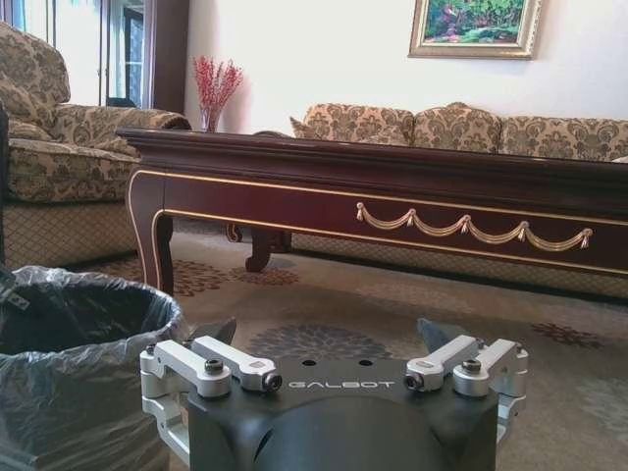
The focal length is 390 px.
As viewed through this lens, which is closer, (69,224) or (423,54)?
(69,224)

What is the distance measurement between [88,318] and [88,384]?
0.179m

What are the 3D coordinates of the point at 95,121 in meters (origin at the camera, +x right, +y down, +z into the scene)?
(-0.976, -0.534, 1.741)

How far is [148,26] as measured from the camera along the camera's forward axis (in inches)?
109.68

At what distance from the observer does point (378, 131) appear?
2.497 meters

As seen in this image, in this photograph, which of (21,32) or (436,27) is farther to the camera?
(436,27)

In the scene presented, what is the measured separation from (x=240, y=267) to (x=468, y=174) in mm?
1199

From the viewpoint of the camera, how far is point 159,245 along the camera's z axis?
101.9 centimetres

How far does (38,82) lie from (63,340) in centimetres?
177.7

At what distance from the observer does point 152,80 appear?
283.1cm

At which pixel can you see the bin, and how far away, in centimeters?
[74,364], 31.7 centimeters

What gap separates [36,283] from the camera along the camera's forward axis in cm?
45.6

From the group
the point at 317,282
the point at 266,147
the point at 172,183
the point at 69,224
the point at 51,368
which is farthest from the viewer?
the point at 317,282

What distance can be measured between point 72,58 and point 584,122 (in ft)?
12.173

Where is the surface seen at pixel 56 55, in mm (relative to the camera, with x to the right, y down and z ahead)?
(-1224, -884, 1843)

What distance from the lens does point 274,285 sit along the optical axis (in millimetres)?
1534

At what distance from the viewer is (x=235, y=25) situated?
3.027 meters

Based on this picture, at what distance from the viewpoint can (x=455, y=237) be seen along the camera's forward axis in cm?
80.1
